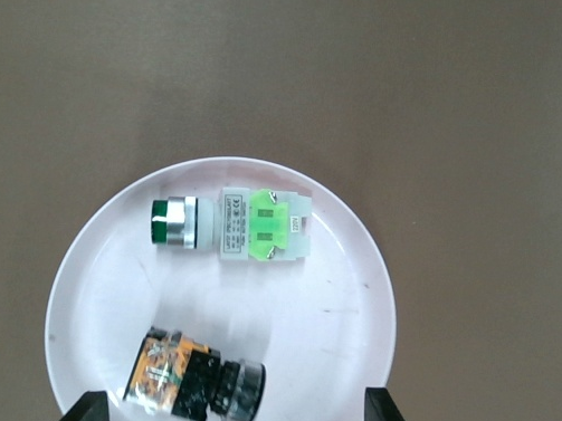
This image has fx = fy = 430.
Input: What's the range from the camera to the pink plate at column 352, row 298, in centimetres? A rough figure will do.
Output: The pink plate at column 352, row 298 sits about 26 cm away.
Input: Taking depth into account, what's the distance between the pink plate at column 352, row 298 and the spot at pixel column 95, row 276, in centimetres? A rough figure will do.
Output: The distance is about 15 cm.
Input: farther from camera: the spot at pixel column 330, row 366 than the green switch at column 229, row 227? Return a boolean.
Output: True
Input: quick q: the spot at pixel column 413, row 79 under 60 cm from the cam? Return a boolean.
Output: True
